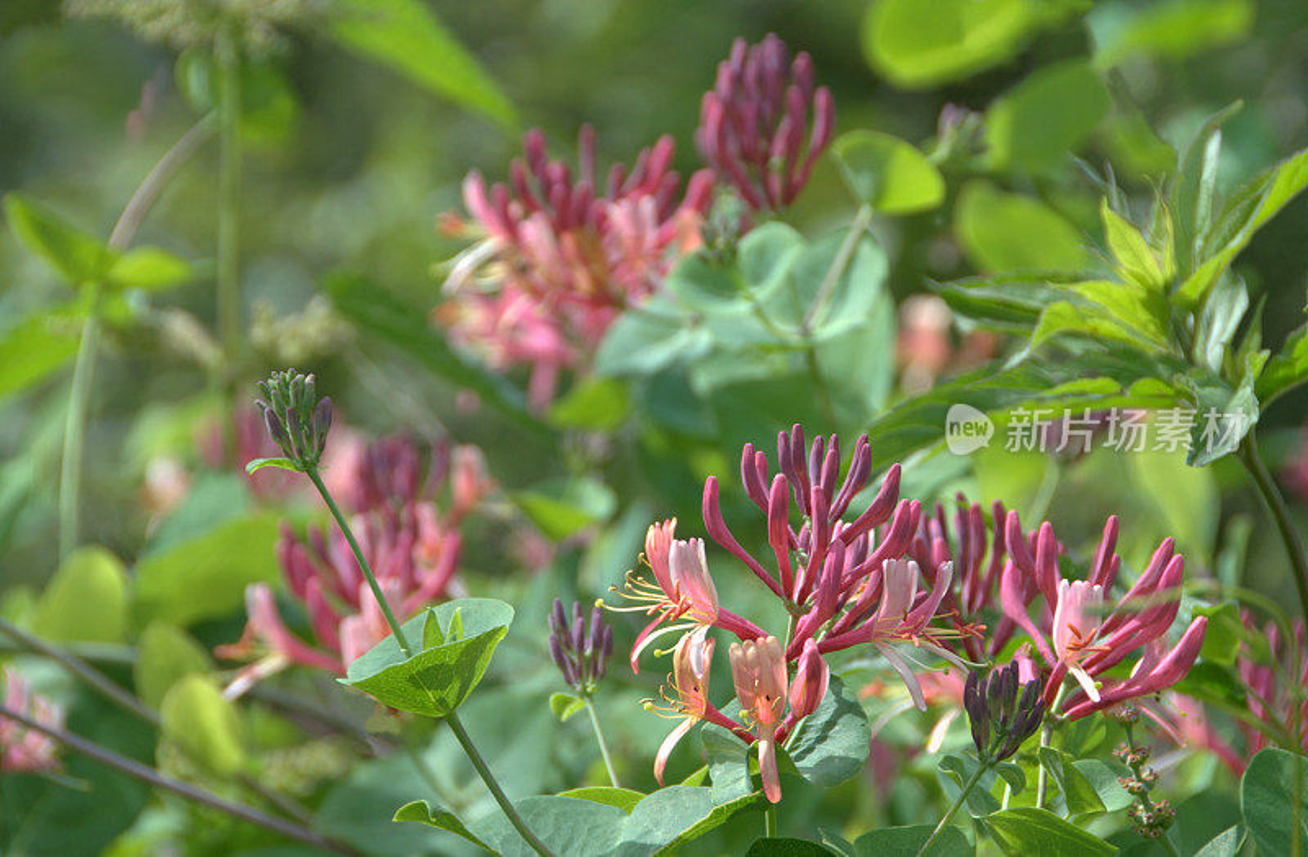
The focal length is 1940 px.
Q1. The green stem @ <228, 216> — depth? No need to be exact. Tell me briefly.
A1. Somewhere near 0.56 m.

